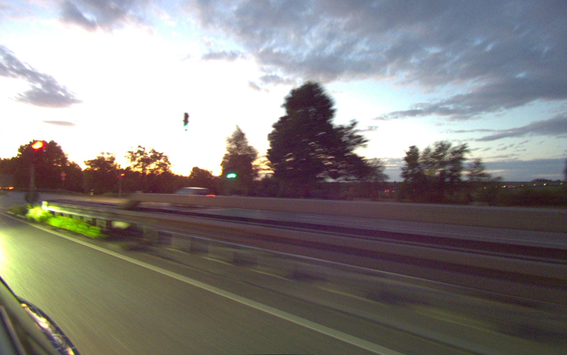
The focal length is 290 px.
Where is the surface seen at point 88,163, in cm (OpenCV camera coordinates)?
(-3167, -214, 4898)

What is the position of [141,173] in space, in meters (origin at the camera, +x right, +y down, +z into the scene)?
(-32.65, -0.60, 69.84)

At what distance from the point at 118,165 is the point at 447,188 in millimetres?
64370

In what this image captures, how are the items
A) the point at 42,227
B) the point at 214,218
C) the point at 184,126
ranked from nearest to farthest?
the point at 42,227
the point at 214,218
the point at 184,126

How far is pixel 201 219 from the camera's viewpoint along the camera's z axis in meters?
12.9

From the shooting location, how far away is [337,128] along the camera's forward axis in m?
30.1

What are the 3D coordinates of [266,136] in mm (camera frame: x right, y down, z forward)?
(-1373, -4086, 31197)

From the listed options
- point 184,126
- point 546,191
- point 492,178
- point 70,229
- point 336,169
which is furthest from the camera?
point 492,178

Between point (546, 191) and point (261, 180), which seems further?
point (546, 191)

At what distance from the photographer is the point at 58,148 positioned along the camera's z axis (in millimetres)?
70935

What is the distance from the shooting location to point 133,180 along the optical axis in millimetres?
67940

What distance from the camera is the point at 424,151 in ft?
228

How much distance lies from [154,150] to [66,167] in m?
25.6

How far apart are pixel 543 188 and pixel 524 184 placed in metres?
3.16

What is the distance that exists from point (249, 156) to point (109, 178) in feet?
100

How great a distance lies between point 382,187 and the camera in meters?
72.3

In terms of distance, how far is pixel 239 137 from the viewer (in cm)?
3056

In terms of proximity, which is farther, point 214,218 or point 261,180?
point 261,180

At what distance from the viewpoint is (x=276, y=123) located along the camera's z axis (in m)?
30.3

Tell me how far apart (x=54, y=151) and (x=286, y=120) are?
222 feet

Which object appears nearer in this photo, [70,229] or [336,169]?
[70,229]

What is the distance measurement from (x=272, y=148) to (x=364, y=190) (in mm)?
54560

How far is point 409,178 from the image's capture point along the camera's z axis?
70.6 meters
